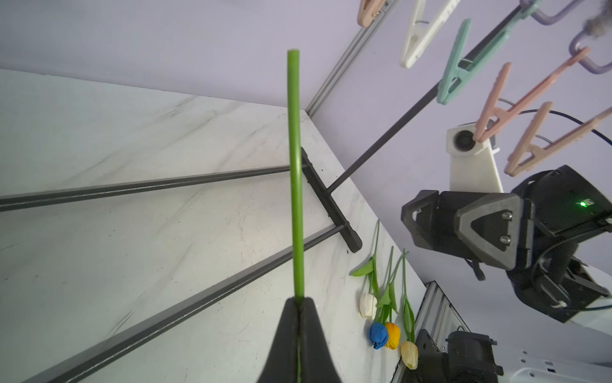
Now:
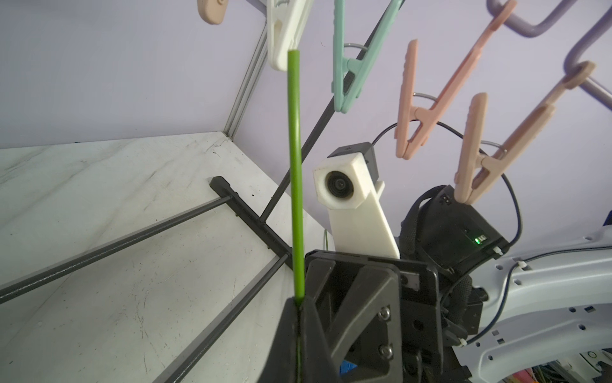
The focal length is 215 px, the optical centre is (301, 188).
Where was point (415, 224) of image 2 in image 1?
moved
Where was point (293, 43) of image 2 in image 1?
[420, 52]
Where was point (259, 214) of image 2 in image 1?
[326, 186]
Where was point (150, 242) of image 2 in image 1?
[249, 180]
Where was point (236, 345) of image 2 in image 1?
hidden
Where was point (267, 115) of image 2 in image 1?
[348, 103]
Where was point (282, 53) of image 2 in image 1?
[412, 57]
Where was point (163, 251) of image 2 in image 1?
[257, 190]
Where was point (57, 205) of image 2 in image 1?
[200, 137]
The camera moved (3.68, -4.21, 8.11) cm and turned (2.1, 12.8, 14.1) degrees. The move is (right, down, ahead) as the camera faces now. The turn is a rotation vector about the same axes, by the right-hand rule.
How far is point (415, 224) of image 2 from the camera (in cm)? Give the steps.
Same point in image 1: it moved, so can't triangulate
Estimated depth ~ 21.3 cm
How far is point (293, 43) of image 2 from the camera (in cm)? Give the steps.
Same point in image 1: (420, 52)
Lens distortion: small, but non-square pixels can throw off triangulation
Estimated depth ~ 12.7 cm
